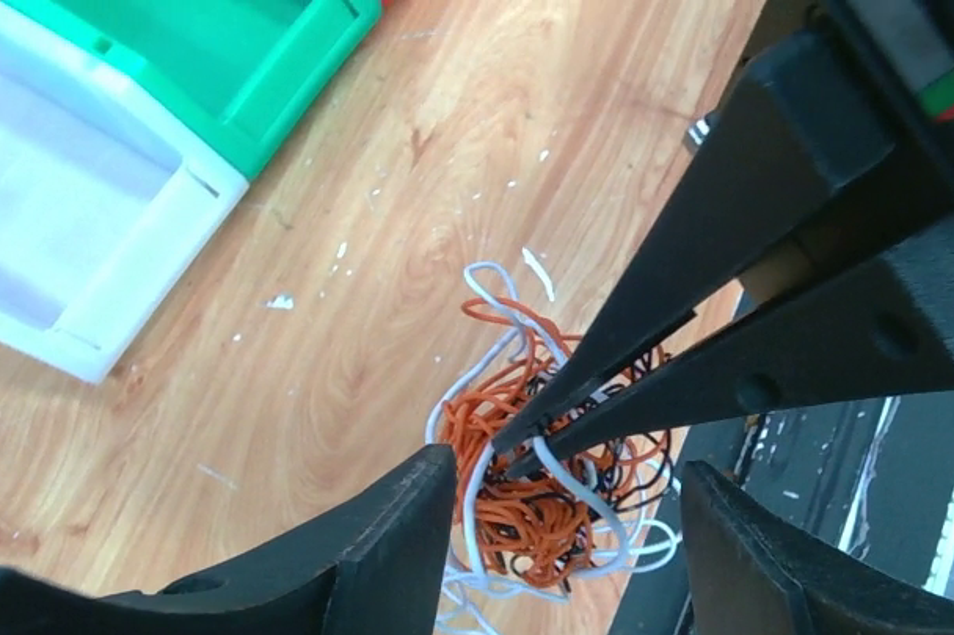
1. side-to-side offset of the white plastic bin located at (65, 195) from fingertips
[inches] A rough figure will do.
left by 10
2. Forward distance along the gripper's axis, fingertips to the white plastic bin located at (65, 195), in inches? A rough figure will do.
8
